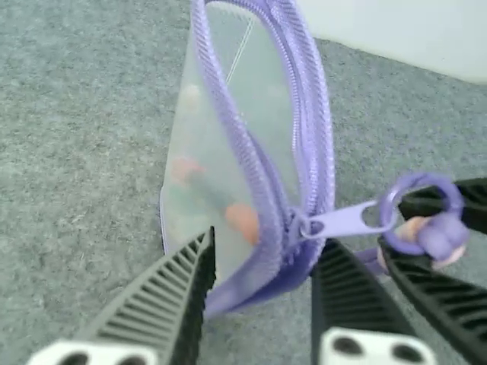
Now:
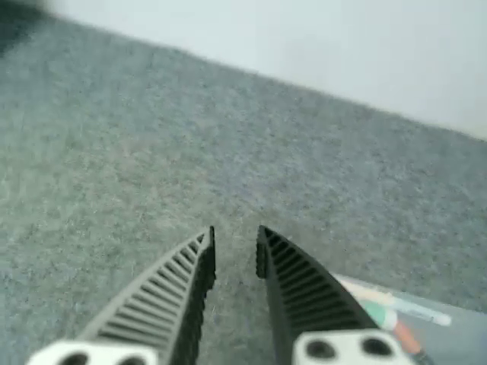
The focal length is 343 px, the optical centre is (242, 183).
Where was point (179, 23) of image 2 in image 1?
out of view
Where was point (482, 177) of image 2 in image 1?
[358, 85]
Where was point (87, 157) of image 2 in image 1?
out of view
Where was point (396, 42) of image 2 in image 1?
out of view
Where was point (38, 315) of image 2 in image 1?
out of view
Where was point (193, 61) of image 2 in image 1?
out of view
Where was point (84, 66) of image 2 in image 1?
out of view
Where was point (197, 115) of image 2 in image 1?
[36, 33]
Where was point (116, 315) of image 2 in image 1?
on the gripper
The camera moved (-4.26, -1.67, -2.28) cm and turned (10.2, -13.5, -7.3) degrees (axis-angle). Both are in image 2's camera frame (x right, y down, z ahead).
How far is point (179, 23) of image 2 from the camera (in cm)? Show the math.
In image 1: out of view, so can't triangulate
Depth by eye ≈ 43.6 cm
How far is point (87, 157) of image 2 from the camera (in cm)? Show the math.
In image 1: out of view, so can't triangulate
Depth by eye ≈ 34.3 cm
